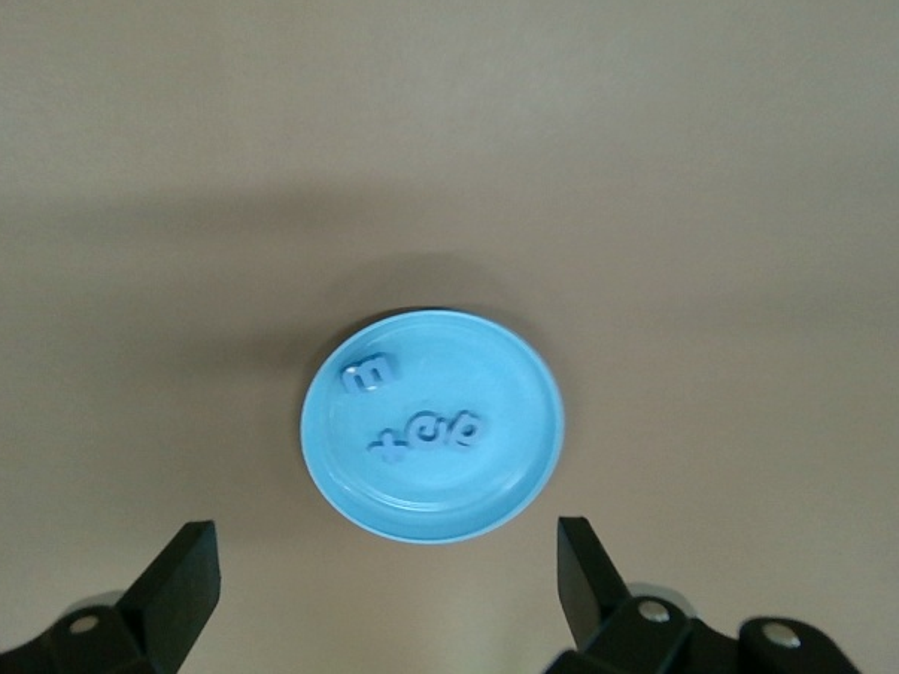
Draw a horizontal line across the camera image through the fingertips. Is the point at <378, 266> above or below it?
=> above
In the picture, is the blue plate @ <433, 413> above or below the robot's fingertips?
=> above
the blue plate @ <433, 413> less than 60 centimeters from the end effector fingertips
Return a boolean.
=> true
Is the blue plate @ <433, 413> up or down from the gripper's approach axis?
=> down
